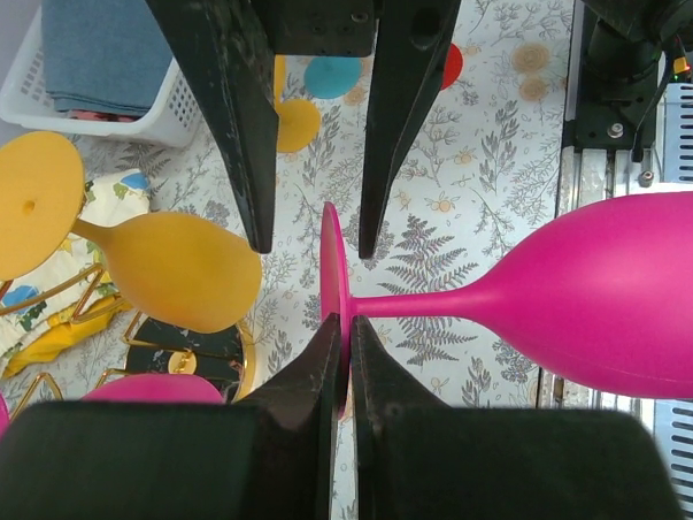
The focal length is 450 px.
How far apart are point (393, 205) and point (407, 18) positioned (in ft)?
1.240

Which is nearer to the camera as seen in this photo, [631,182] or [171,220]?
[171,220]

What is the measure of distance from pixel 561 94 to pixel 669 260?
15.74 inches

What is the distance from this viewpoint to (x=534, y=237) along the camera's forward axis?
161 millimetres

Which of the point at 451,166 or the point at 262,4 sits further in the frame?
the point at 451,166

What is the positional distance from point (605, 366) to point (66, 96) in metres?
0.658

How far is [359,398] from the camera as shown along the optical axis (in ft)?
0.259

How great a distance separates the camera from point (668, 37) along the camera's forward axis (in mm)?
355

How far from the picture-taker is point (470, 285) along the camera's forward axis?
6.43 inches

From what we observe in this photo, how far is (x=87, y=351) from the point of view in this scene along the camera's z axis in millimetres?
547

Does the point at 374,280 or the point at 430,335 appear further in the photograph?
the point at 374,280

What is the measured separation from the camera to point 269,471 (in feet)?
0.131

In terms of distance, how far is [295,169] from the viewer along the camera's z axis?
21.02 inches

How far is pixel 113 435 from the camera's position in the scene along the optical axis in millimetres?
33

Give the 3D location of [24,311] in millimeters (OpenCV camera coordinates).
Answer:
(-376, 60, 520)

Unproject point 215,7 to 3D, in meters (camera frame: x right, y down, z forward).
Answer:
(-0.033, -0.063, 0.112)

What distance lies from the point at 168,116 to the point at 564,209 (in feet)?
1.444
